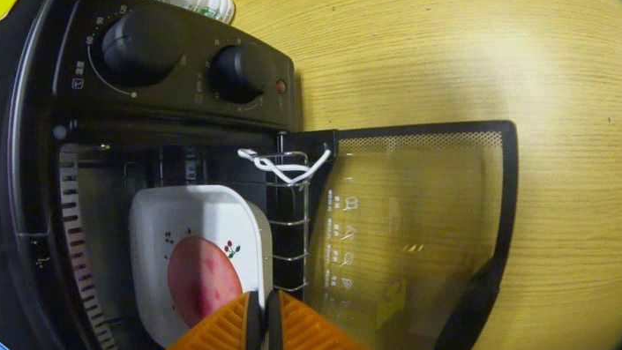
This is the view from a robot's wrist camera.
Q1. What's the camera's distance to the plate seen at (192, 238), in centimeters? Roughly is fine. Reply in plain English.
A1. The camera sees the plate seen at (192, 238) at a depth of 18 centimeters.

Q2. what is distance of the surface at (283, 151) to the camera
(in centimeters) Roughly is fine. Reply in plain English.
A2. The distance between the lens and the surface at (283, 151) is 20 centimeters.

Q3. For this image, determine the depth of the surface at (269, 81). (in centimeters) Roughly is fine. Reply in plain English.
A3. The surface at (269, 81) sits 16 centimeters from the camera.

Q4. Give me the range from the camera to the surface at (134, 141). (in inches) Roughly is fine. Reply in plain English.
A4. The range from the camera to the surface at (134, 141) is 4 inches.

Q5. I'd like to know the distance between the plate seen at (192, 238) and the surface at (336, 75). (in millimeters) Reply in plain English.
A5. In the real scene, the plate seen at (192, 238) and the surface at (336, 75) are separated by 176 millimeters, point to point.

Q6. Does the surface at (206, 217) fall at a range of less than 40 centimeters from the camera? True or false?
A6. true

